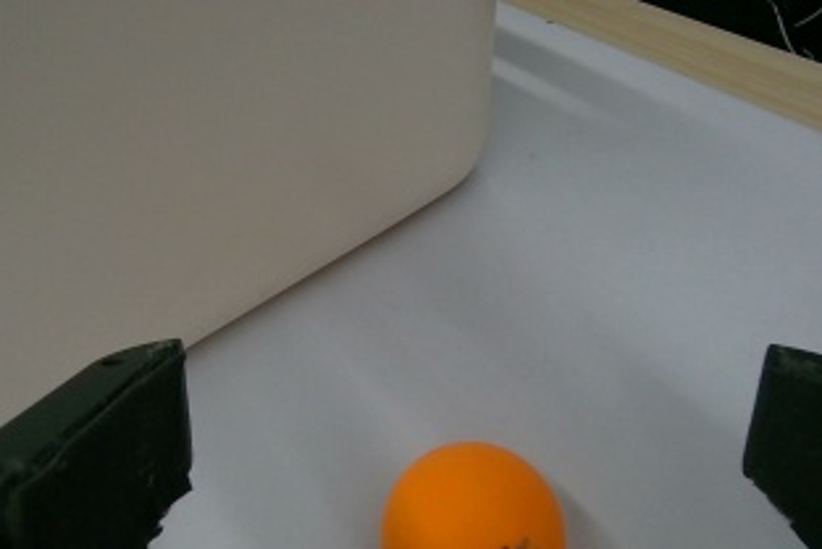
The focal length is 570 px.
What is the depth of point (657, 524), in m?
0.143
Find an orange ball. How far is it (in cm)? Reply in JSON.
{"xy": [474, 518], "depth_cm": 11.1}
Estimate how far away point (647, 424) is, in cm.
16.1
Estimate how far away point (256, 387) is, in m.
0.179
